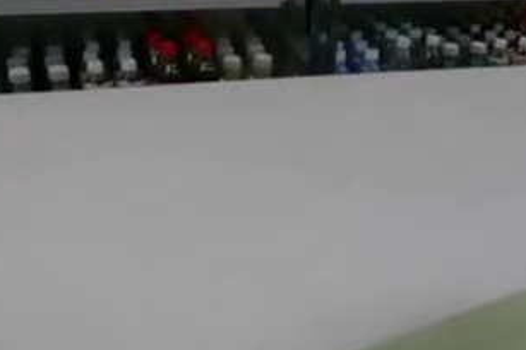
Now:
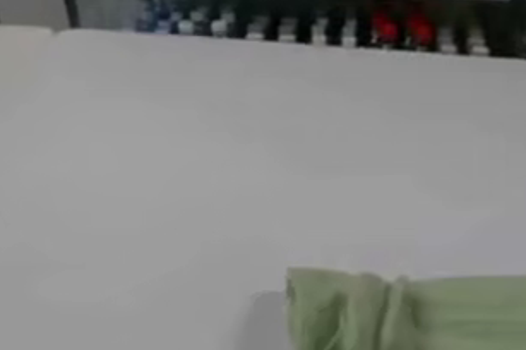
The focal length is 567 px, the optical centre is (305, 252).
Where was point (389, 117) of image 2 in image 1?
[243, 160]
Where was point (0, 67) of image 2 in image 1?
out of view
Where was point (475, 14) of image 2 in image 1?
[246, 20]
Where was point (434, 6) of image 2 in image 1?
[206, 16]
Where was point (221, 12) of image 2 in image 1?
out of view
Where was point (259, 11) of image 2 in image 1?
[17, 41]
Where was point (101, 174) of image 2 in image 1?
out of view
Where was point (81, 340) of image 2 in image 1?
out of view
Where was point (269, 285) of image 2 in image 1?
out of view
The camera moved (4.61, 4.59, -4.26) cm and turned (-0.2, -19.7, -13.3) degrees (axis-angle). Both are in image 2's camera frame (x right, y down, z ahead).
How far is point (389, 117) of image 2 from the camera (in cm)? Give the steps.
Match in image 1: (243, 160)
Lens distortion: small
With the camera's turn undone = (243, 160) rotated by (0.2, 19.7, 13.3) degrees = (463, 166)
Parallax in x = 463 − 389 = 74 px
Pixels from centre = 463 − 305 = 158 px
Depth = (focal length × move right − pixels from centre × move ahead) / parallax = (567 × 4.61 − 158 × (-4.26)) / 74 = (2613.87 − (-673.08)) / 74 = 3286.95 / 74 = 44.4 cm
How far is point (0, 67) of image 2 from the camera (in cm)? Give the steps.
Match in image 1: out of view, so can't triangulate
Depth by eye ≈ 50.1 cm
